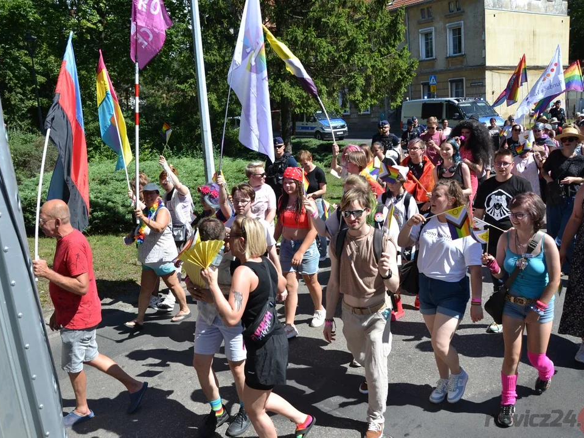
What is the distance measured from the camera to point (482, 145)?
7532 millimetres

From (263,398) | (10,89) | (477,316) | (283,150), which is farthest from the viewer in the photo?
(10,89)

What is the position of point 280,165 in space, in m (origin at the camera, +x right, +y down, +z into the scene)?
(-0.16, -0.74, 7.75)

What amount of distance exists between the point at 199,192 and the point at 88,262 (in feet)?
8.28

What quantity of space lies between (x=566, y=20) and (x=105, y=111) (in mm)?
41761

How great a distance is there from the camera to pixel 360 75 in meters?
19.5

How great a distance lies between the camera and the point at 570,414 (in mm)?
4143

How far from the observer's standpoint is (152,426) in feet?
14.0

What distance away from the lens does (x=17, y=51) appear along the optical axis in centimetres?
2402

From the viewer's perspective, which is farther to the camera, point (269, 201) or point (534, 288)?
point (269, 201)

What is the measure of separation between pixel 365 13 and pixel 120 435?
18.3m

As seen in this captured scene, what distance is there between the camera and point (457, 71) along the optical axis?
37.0 meters

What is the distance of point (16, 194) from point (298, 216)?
12.7 ft

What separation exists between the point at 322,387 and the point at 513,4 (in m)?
37.6

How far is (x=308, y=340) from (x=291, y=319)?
0.89 ft

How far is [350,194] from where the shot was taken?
3.92 meters

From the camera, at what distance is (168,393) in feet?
15.6

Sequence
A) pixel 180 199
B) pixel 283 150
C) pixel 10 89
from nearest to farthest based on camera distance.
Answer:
pixel 180 199
pixel 283 150
pixel 10 89

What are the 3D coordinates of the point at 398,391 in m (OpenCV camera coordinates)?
(0.88, 1.42, 4.62)

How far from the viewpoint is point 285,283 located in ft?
13.2

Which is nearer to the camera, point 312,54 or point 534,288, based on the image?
point 534,288

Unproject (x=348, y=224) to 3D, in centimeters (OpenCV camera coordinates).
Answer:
(40, 4, 399)

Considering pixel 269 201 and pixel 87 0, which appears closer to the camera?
pixel 269 201
